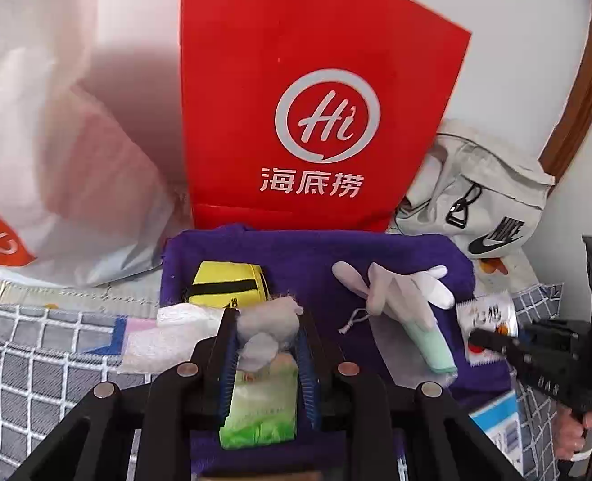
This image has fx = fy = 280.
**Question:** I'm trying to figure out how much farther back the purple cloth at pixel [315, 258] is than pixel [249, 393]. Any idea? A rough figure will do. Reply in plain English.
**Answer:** In this image, the purple cloth at pixel [315, 258] is behind pixel [249, 393] by roughly 5 in.

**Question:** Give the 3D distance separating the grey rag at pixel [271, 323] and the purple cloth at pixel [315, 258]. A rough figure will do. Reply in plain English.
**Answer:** The 3D distance between the grey rag at pixel [271, 323] and the purple cloth at pixel [315, 258] comes to 7 in.

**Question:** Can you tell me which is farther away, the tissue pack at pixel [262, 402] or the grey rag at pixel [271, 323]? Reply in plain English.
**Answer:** When the tissue pack at pixel [262, 402] and the grey rag at pixel [271, 323] are compared by camera distance, the farther is the tissue pack.

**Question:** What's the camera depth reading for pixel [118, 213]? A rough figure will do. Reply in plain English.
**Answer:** The depth of pixel [118, 213] is 7 in.

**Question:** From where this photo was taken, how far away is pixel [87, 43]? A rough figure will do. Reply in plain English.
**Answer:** The camera is separated from pixel [87, 43] by 4 in.

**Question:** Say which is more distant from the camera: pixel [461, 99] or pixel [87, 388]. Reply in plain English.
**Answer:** Of pixel [461, 99] and pixel [87, 388], the more distant from the viewpoint is pixel [461, 99].

